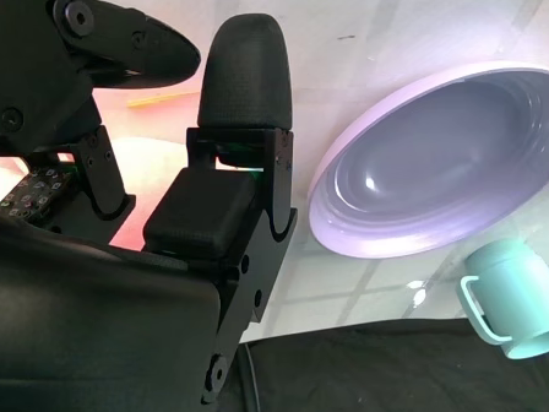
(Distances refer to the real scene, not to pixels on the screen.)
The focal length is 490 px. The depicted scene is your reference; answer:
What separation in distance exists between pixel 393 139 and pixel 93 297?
297 mm

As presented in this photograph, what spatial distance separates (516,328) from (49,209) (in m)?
0.45

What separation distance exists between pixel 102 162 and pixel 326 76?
0.19m

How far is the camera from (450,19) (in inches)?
10.81

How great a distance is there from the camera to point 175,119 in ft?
0.92

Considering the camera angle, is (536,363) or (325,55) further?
(536,363)

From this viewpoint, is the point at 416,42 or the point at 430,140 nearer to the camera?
the point at 416,42

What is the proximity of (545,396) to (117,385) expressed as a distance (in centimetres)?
114.5

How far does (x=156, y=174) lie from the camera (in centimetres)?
29.2

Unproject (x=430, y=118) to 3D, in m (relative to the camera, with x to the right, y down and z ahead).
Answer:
(0.104, -0.059, 0.331)

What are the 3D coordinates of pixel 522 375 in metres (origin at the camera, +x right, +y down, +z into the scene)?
(0.493, 0.338, 1.026)

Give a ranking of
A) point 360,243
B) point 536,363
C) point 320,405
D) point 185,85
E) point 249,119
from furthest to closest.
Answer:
point 536,363
point 320,405
point 360,243
point 185,85
point 249,119

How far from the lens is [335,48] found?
0.889 ft

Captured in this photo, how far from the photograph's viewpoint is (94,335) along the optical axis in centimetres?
6.8

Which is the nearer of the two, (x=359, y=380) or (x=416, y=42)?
(x=416, y=42)

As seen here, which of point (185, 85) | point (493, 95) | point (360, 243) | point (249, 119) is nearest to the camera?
point (249, 119)

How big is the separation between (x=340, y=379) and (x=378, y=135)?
2.271 ft

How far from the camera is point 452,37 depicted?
286mm

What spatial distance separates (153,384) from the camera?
78 mm

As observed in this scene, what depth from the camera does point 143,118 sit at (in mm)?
274

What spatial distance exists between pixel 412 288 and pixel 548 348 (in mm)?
134

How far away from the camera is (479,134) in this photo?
35.7 cm

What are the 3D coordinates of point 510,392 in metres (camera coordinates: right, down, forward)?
(0.454, 0.361, 0.995)
